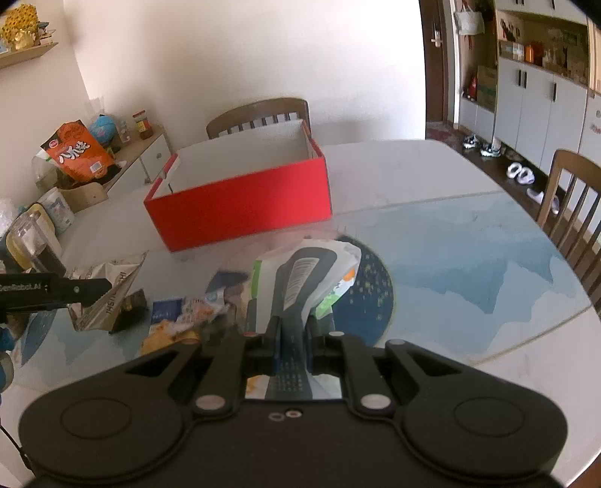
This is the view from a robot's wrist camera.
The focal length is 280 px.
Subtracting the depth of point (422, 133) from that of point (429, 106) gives 129 cm.
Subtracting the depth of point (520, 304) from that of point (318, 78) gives 80 cm.
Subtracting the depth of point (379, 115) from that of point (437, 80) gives 113 cm.
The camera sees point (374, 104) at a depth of 115 cm.
